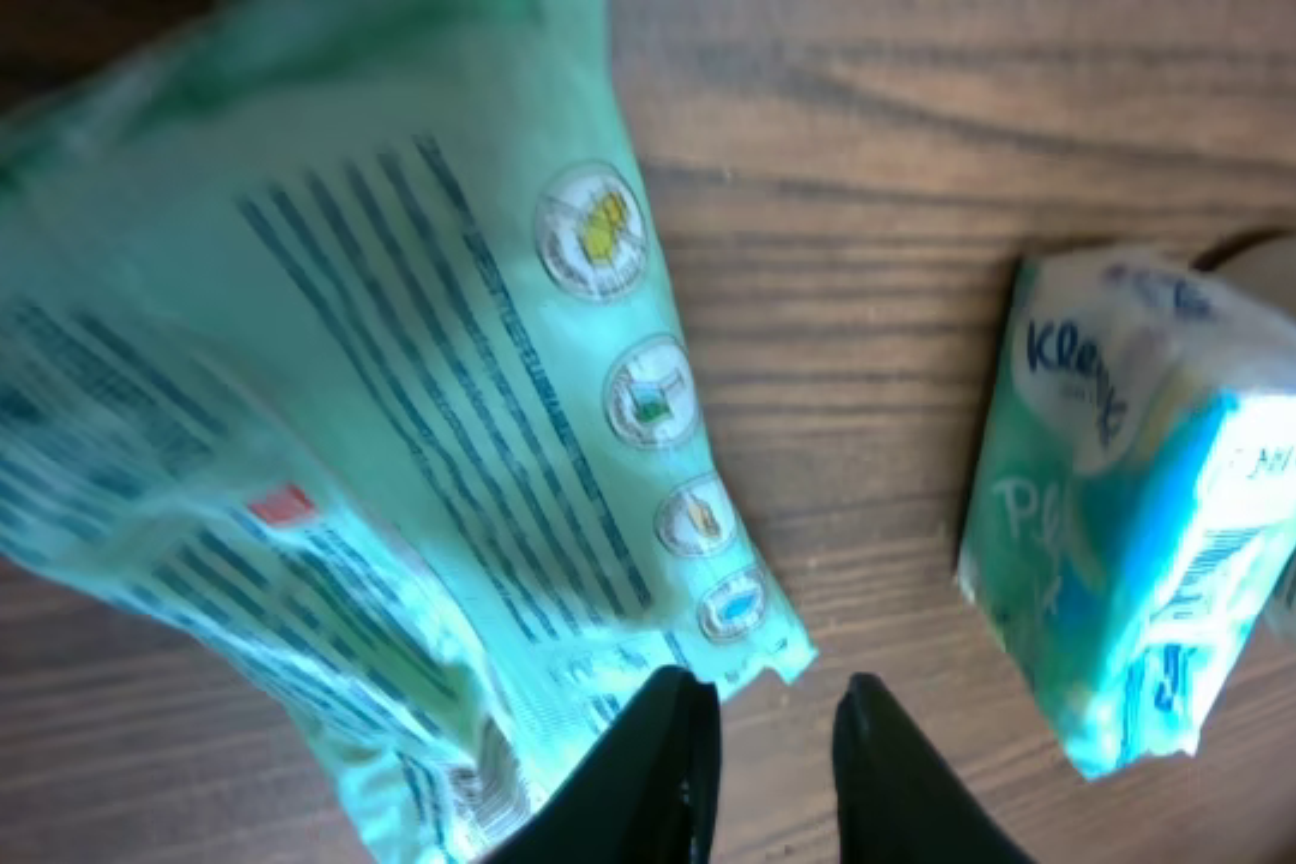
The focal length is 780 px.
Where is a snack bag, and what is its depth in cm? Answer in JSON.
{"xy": [1184, 418], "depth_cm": 9.6}
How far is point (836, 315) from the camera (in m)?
0.122
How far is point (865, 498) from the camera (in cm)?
14.4
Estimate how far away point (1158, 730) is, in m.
0.126
